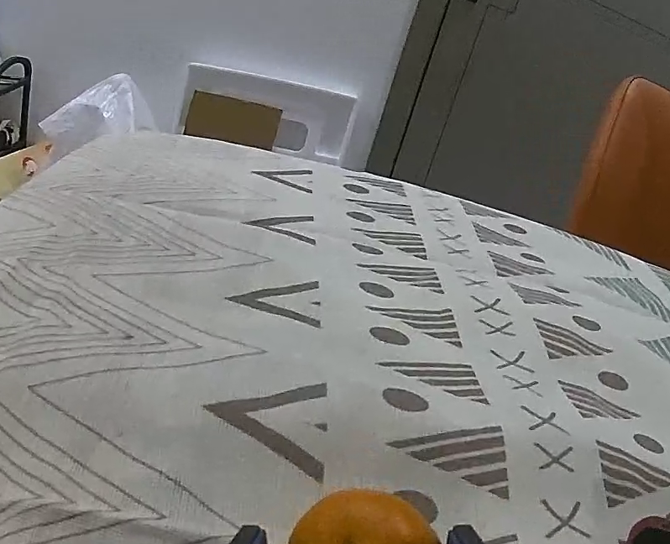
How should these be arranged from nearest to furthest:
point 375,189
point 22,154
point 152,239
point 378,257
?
1. point 152,239
2. point 378,257
3. point 375,189
4. point 22,154

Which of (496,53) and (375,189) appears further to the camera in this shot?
(496,53)

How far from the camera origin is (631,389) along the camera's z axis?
29.3 centimetres

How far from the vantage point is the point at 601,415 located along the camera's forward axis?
26.3 centimetres

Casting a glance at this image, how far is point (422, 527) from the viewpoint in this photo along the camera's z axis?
0.135 metres

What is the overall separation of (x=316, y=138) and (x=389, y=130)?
0.190 m

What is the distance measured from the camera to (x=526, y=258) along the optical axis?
1.344 ft

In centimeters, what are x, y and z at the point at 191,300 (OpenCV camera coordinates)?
(-6.2, 1.1, 26.7)

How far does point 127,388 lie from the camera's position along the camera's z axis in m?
0.206

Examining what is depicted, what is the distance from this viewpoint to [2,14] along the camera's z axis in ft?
4.881

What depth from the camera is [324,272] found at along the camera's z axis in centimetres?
31.6

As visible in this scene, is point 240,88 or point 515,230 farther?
point 240,88

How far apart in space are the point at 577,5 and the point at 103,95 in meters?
1.206

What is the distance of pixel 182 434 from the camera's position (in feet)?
0.634

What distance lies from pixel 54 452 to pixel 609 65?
1689mm

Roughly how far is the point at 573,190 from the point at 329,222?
1.466 meters

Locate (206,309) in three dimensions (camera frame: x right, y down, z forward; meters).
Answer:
(-0.055, 0.015, 0.262)

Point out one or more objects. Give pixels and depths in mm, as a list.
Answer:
- patterned tablecloth (98, 369): 210 mm
